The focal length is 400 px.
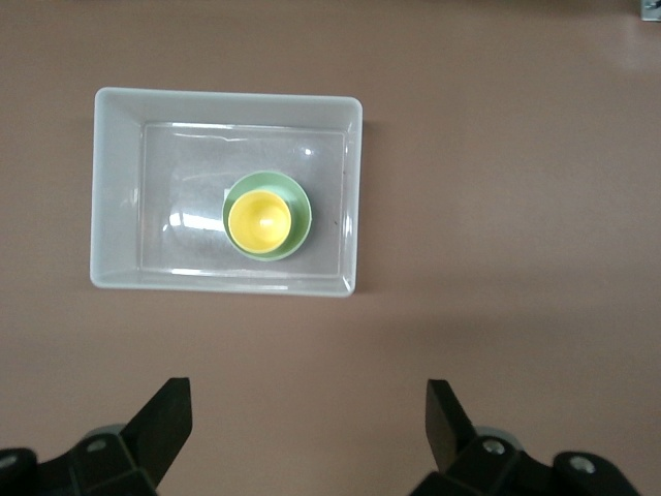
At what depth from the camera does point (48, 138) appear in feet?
1.87

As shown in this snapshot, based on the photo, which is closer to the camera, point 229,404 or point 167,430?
point 167,430

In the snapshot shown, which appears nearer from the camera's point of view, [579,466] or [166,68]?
[579,466]

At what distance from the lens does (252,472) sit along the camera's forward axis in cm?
58.7

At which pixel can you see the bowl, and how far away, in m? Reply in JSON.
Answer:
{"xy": [297, 213], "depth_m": 0.553}

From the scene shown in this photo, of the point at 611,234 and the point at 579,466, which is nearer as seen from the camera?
the point at 579,466

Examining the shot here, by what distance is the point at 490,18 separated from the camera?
580 millimetres

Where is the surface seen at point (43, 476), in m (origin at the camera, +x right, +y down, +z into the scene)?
(-0.072, 0.056, 0.100)

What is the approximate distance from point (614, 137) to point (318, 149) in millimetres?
438

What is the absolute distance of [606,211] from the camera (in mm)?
591

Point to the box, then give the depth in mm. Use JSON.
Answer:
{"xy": [124, 186], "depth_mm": 539}

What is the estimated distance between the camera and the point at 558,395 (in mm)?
595

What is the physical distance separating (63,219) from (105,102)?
0.649ft

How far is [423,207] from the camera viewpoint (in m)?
0.58

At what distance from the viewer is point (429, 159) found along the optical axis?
583 millimetres

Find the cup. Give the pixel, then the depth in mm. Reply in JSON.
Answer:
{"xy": [259, 220], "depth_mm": 506}

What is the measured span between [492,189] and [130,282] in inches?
20.33

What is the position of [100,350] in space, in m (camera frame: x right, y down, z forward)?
(-0.339, 0.143, 0.578)

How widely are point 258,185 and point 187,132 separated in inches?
5.33

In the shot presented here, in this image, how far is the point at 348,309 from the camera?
1.922 ft
